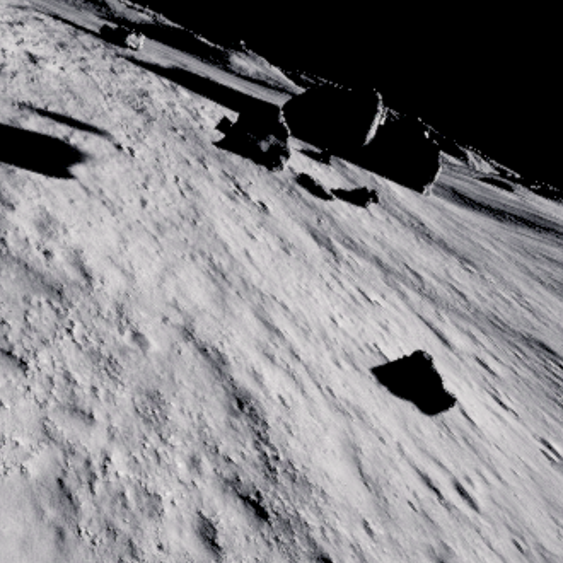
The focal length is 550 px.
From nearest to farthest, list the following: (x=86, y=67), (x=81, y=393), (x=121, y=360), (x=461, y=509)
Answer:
(x=81, y=393), (x=121, y=360), (x=461, y=509), (x=86, y=67)

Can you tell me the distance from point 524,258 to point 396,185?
14.7m

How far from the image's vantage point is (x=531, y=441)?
1715cm

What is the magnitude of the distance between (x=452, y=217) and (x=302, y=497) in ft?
163

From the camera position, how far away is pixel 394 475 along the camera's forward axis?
38.2 ft

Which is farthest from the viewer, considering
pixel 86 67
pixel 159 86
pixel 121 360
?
pixel 159 86

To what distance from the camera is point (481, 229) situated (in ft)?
190

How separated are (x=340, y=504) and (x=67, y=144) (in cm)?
1294

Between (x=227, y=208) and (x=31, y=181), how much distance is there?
773 cm

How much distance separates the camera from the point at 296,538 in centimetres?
879

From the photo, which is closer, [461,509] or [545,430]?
[461,509]

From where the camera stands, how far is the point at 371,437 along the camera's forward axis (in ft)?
40.5

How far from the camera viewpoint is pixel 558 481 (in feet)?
51.3

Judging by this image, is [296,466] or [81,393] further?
[296,466]

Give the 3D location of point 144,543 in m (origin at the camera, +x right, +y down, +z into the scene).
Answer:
(-1.64, 3.12, 7.33)

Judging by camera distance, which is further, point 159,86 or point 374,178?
point 374,178

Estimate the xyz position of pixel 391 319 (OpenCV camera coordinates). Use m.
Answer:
(4.01, 1.25, 19.80)

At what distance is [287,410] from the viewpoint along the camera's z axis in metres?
11.4

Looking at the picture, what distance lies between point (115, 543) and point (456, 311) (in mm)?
21731

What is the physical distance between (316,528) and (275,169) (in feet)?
41.3

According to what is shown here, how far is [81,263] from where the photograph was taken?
459 inches

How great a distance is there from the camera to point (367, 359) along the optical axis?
51.7ft

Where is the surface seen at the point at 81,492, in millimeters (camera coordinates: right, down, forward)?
(-2452, 2532, 7401)
